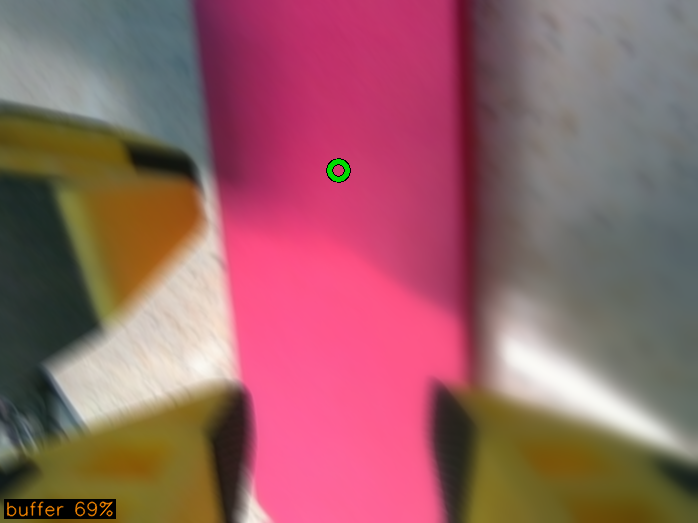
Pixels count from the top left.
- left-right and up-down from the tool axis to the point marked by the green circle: 0.0 inches to the left; 1.1 inches up.
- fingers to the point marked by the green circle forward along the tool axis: 2.1 inches.
